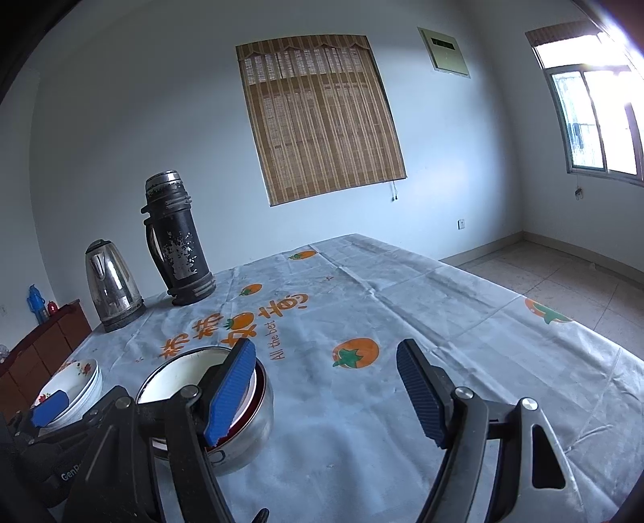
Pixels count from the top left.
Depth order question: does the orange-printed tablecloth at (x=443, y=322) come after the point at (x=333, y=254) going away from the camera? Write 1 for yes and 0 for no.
0

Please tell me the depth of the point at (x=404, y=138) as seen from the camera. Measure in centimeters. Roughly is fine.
186

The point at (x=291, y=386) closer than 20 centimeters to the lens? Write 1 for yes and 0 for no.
0

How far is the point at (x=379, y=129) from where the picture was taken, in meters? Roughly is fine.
1.80

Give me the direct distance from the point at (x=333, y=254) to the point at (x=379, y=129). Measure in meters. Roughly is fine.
1.70

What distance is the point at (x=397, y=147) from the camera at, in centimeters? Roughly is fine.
187

